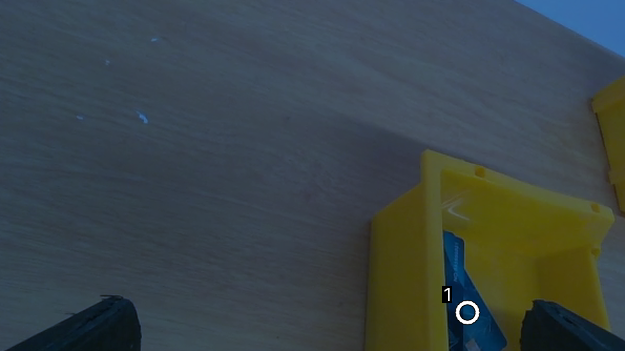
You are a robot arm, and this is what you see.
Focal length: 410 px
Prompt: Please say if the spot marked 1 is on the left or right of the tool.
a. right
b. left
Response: a

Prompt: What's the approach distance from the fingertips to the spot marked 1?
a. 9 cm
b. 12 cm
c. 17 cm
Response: b

